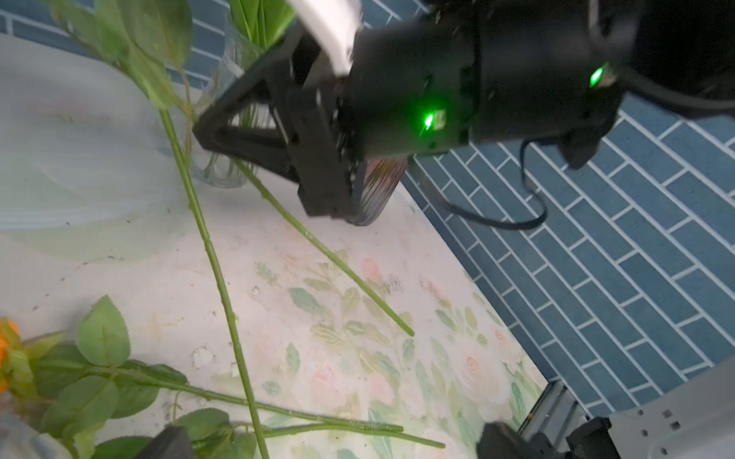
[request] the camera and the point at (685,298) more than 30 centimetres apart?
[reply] Yes
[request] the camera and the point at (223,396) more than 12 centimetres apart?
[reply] Yes
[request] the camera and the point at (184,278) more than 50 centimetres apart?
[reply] No
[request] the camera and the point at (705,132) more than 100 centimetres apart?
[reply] No
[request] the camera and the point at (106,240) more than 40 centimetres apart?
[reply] No
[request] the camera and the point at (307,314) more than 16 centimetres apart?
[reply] Yes
